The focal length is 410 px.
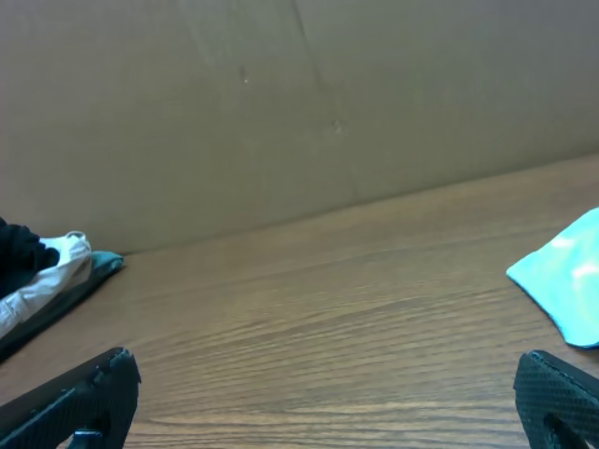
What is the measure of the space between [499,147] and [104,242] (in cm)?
72.3

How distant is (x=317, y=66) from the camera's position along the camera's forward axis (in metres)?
0.546

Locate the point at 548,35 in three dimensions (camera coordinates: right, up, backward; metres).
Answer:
(0.307, 0.233, -0.474)

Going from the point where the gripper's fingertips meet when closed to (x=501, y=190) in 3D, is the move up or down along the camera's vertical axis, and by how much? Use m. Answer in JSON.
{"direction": "up", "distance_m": 0.081}

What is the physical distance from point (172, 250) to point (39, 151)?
0.278 m

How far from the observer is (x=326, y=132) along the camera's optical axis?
23.39 inches

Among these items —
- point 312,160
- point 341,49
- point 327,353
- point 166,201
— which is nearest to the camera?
point 327,353

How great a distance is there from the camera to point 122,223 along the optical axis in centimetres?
77.0

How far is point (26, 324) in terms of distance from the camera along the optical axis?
2.031ft

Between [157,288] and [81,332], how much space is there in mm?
114

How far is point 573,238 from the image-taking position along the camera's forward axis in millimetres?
385

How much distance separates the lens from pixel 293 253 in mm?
575

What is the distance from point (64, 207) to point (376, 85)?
2.006ft

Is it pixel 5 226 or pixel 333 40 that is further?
pixel 5 226

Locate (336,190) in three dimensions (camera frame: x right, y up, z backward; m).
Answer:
(0.060, 0.054, -0.641)

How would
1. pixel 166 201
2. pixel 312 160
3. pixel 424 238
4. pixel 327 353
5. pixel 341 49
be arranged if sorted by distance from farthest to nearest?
pixel 166 201 → pixel 312 160 → pixel 341 49 → pixel 424 238 → pixel 327 353

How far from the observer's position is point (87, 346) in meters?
0.549

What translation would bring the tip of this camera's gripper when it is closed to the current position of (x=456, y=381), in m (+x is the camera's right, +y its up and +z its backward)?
(0.113, -0.084, -0.203)

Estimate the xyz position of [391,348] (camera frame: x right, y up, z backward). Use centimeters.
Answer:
(8.1, -10.9, -35.2)

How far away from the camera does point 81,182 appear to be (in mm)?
739

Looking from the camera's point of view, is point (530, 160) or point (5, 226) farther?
point (5, 226)

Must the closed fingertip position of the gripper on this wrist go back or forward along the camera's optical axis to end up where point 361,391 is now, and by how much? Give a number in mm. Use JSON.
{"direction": "forward", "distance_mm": 228}

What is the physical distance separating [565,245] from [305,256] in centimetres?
31.0

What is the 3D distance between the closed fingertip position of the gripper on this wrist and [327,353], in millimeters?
293

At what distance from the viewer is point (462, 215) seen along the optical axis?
0.508 metres

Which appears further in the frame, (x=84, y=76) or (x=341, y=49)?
(x=84, y=76)

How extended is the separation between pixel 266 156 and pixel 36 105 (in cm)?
38.0
